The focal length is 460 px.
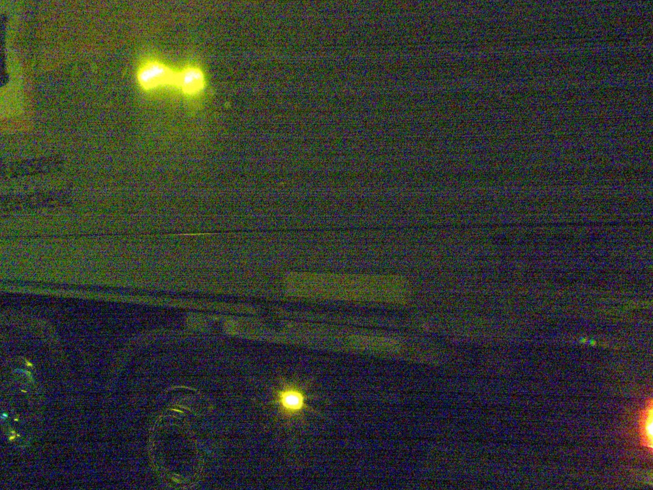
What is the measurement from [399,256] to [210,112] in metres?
1.04

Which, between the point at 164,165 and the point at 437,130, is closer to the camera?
the point at 437,130

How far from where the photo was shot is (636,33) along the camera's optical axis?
1174 millimetres

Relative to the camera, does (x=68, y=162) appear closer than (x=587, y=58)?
No

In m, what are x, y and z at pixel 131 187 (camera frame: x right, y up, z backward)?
(-0.97, 0.27, -2.19)

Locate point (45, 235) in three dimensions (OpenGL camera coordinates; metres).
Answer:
(-1.60, 0.05, -2.48)

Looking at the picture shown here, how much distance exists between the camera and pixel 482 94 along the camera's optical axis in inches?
53.3

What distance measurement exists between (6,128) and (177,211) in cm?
156

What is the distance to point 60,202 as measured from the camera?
2.34 meters

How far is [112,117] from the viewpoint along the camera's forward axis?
224cm

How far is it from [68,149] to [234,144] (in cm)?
119

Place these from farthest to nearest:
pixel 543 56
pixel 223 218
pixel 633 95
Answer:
pixel 223 218 > pixel 543 56 > pixel 633 95

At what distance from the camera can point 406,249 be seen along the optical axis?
1489 millimetres

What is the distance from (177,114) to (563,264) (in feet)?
5.33

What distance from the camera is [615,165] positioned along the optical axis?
1.25m

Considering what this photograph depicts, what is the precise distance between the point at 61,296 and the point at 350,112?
6.34 ft

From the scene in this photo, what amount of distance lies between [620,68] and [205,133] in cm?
146

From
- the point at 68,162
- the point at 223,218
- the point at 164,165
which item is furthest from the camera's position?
the point at 68,162

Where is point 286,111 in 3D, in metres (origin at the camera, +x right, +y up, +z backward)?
(-0.14, 0.46, -1.64)

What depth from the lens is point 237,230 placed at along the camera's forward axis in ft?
6.13

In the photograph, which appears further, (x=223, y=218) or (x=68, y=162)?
(x=68, y=162)

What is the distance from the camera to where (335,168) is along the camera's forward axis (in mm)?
1601

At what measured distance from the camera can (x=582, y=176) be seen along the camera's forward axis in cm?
130
